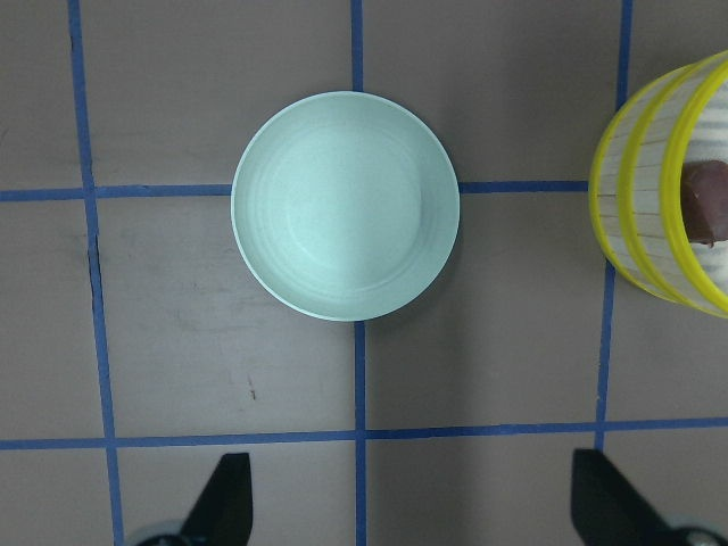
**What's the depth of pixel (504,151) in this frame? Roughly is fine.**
48 centimeters

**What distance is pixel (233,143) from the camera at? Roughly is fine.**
47 centimeters

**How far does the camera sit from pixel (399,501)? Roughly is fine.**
53 centimeters

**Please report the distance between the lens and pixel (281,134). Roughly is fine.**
46 centimeters

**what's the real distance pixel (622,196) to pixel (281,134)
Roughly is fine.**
29 centimeters

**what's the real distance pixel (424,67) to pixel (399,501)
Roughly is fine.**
42 centimeters

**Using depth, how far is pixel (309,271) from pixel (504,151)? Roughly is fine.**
21 centimeters

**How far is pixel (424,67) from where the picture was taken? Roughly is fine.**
47 centimeters

